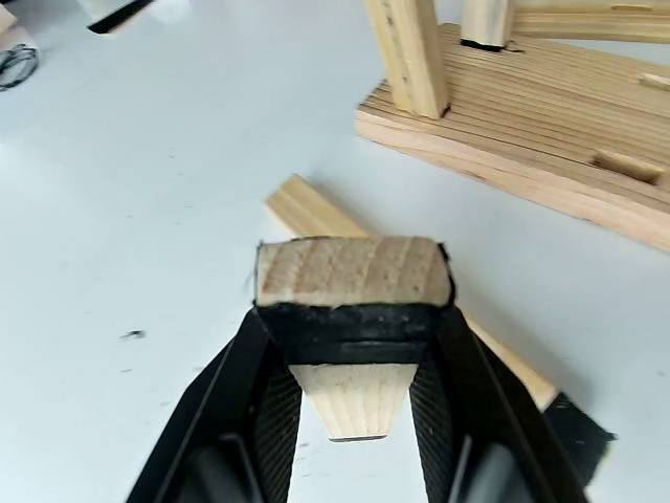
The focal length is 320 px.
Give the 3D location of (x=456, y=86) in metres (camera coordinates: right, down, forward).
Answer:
(0.082, -0.138, 0.237)

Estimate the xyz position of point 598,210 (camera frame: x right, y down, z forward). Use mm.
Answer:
(145, -36, 184)

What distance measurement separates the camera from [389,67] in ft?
0.673

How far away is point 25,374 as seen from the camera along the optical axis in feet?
0.680

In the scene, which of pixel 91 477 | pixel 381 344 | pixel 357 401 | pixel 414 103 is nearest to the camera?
pixel 381 344

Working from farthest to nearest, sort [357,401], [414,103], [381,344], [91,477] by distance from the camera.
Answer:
[414,103] > [91,477] > [357,401] > [381,344]

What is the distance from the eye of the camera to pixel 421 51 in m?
0.186

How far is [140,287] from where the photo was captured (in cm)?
22.6

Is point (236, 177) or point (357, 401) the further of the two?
point (236, 177)

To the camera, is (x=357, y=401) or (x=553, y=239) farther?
(x=553, y=239)

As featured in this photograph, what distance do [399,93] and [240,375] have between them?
222 mm

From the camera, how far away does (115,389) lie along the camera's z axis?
0.192m

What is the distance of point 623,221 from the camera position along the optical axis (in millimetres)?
179

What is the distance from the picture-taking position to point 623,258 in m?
0.176

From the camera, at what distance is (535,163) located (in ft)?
0.627

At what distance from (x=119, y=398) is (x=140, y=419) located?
2.1 centimetres

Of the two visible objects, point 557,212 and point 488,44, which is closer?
point 557,212

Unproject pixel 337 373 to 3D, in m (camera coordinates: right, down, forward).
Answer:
(-0.002, 0.024, 0.075)

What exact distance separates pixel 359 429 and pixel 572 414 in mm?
95

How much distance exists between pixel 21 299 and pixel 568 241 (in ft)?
1.258

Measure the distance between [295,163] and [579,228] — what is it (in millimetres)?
201

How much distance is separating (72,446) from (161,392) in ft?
0.185

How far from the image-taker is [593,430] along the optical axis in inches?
5.26
